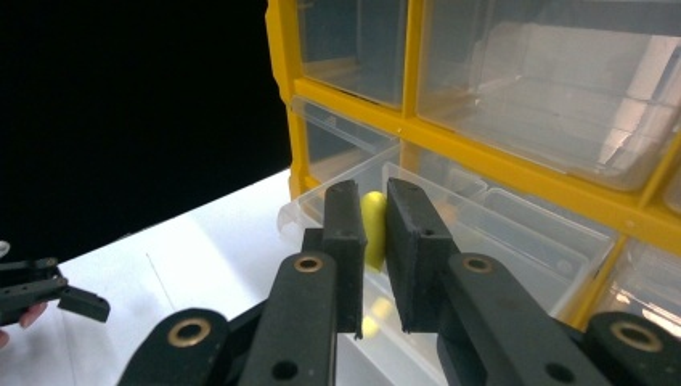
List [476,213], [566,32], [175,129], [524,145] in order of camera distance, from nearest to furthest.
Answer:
[566,32], [524,145], [476,213], [175,129]

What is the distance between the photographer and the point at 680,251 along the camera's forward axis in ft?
0.412

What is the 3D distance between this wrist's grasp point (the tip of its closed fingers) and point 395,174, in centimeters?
10.0

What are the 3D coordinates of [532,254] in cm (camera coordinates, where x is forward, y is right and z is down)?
(17.4, 9.6, 3.1)

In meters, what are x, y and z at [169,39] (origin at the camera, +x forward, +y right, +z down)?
(0.844, -0.415, -0.372)

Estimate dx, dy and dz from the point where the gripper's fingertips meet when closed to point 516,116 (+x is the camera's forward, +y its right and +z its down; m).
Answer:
(0.056, 0.076, -0.043)

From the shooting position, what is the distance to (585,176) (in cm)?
14.9

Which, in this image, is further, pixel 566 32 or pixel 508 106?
pixel 508 106

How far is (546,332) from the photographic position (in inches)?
2.05

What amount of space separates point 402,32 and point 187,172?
0.942 meters

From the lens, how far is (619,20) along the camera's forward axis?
0.427 ft

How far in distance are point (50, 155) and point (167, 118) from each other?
0.873 ft

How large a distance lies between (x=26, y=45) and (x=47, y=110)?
129 mm

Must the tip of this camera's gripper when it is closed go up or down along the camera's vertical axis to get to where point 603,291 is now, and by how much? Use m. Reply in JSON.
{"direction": "down", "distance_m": 0.039}

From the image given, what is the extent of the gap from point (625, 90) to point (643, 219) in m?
0.049

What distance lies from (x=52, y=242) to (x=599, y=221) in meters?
1.100

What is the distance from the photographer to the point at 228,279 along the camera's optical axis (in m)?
0.394

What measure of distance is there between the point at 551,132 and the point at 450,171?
5.9 centimetres

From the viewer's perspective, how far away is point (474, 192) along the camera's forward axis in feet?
0.643

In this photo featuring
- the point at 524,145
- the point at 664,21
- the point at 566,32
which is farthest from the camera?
the point at 524,145

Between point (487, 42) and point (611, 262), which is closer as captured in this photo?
point (611, 262)

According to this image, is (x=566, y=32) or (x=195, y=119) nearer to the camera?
(x=566, y=32)

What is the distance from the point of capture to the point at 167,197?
100.5 cm

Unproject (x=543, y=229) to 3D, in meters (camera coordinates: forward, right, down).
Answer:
(0.170, 0.100, 0.018)

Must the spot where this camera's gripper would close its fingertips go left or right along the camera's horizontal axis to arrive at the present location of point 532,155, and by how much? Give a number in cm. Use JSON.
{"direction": "right", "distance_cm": 8.3}

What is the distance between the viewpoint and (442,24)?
18.4 cm

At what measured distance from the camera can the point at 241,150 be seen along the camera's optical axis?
3.625 ft
